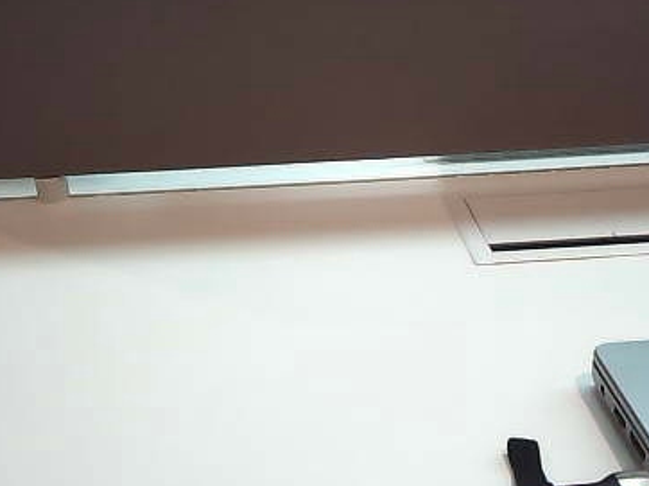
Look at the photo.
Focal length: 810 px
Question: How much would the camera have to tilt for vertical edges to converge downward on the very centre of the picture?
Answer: 64°

